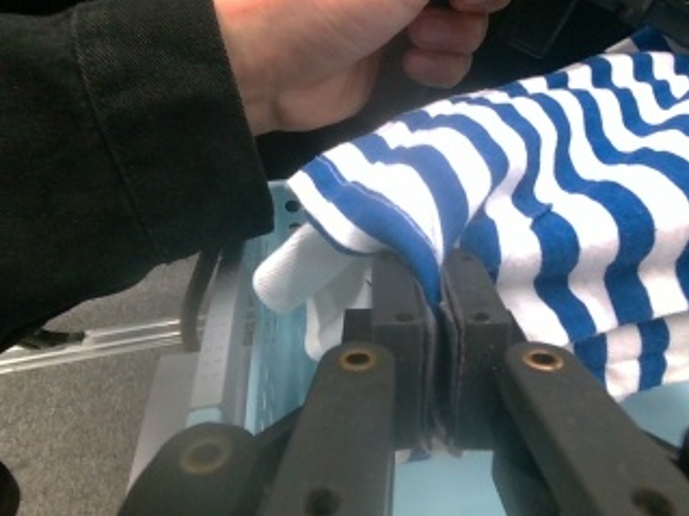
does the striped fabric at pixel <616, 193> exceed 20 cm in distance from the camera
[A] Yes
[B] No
B
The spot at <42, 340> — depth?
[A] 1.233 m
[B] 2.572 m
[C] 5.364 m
A
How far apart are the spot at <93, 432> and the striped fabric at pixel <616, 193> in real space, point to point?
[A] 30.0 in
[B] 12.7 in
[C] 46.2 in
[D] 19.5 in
C
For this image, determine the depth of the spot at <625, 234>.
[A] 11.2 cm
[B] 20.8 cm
A
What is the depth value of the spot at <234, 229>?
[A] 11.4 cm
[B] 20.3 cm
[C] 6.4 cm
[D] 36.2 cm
B
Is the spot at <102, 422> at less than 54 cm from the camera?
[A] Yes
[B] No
B
